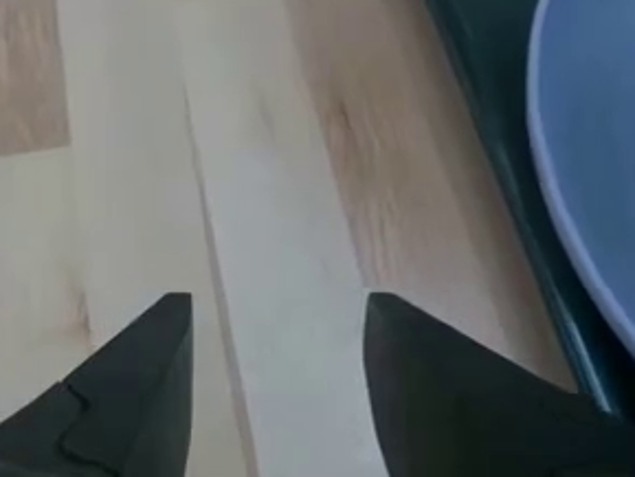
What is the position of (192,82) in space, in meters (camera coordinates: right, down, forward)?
(-0.047, -0.059, 0.257)

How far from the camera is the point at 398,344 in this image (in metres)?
0.090

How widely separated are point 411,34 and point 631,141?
86mm

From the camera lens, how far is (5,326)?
21.3 centimetres

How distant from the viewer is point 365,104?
0.845 feet

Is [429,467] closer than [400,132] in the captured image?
Yes

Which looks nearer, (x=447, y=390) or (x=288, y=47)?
(x=447, y=390)

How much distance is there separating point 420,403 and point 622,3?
21.3 cm

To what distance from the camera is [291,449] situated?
0.675ft

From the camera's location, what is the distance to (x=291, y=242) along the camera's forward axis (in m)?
0.232

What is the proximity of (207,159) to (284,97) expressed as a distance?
38 millimetres

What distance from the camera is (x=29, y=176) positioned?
0.236 metres

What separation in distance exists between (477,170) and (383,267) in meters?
0.050

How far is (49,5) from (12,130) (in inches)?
2.41

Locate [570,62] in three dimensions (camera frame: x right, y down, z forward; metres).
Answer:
(0.079, -0.056, 0.231)

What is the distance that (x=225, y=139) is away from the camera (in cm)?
24.7

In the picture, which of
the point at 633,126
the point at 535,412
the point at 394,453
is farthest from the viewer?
the point at 633,126

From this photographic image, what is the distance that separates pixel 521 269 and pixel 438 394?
16.3 cm

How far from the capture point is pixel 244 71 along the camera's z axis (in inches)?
10.25

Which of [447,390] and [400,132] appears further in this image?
[400,132]

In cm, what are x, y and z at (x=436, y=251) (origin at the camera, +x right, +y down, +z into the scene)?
(3.7, 0.4, 23.5)

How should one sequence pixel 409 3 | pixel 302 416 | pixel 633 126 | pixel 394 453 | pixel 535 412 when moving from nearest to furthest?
pixel 535 412, pixel 394 453, pixel 302 416, pixel 633 126, pixel 409 3

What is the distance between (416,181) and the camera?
246 mm
